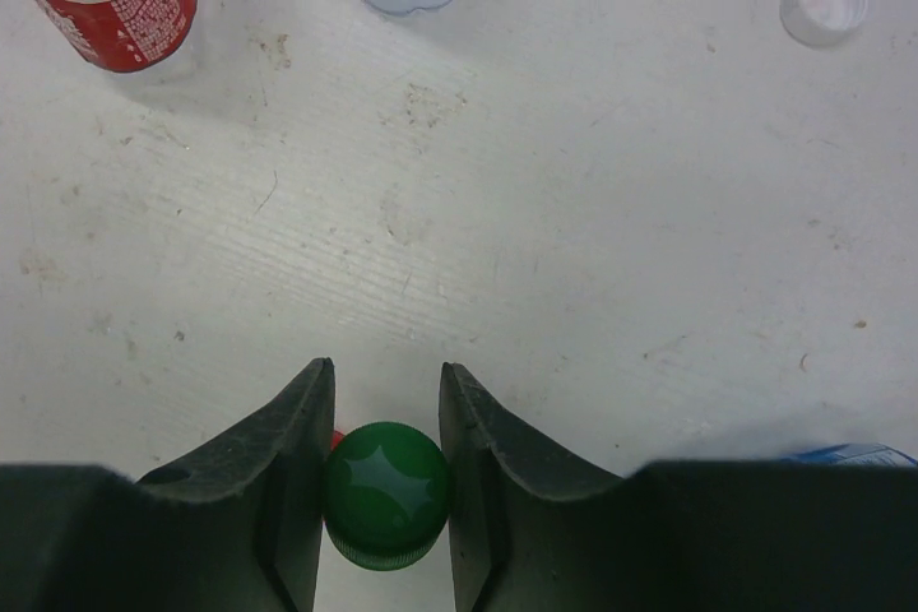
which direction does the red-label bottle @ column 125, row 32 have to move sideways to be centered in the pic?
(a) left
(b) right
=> (b) right
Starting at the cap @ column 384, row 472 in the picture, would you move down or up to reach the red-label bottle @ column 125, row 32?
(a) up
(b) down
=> (a) up
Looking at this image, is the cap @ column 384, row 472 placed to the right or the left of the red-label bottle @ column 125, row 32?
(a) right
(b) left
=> (a) right
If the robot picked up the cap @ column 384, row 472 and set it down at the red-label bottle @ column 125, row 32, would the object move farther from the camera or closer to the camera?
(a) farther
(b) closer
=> (a) farther
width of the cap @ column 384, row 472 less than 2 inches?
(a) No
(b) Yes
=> (b) Yes
